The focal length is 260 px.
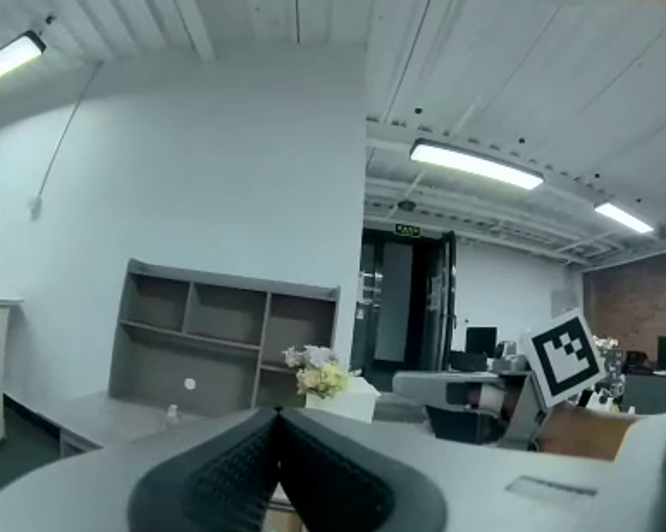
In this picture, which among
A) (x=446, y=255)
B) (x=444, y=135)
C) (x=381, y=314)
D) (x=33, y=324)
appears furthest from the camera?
(x=381, y=314)

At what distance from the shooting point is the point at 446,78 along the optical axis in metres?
1.579

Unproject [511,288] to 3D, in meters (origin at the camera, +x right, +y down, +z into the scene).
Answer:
(2.749, 0.308, 3.753)

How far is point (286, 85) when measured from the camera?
127.3cm

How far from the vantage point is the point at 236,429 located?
79mm

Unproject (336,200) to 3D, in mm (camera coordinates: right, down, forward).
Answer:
(20, -289, 1148)

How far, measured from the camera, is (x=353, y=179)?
1.182 meters

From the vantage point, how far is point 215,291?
98.0 cm

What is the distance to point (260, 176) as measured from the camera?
112.6cm

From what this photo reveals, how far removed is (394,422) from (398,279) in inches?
77.51

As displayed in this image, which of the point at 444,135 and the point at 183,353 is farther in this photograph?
the point at 444,135

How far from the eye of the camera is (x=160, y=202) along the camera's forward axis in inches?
40.84

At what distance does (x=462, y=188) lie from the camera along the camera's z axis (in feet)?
9.184

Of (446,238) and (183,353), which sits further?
(446,238)

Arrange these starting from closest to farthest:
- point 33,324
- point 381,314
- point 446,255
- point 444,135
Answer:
1. point 33,324
2. point 444,135
3. point 446,255
4. point 381,314

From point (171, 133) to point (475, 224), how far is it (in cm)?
387.3

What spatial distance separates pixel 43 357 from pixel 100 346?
42.4 cm

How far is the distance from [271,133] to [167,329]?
40.68 inches

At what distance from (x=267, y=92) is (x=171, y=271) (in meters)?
1.081

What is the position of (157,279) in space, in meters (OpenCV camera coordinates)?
(-0.731, 0.053, 0.929)

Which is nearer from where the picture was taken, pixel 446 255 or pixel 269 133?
pixel 269 133

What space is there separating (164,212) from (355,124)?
40.73 inches

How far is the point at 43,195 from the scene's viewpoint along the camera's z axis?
0.943 m
